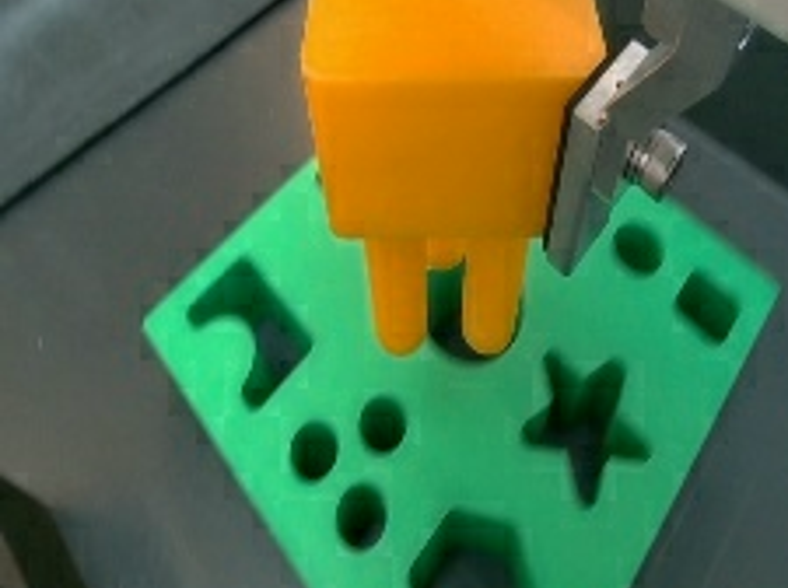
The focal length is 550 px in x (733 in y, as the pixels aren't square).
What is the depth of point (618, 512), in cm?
22.6
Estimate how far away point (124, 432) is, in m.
0.298
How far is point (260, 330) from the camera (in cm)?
31.6
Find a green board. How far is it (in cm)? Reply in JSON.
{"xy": [555, 460], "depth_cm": 23.6}
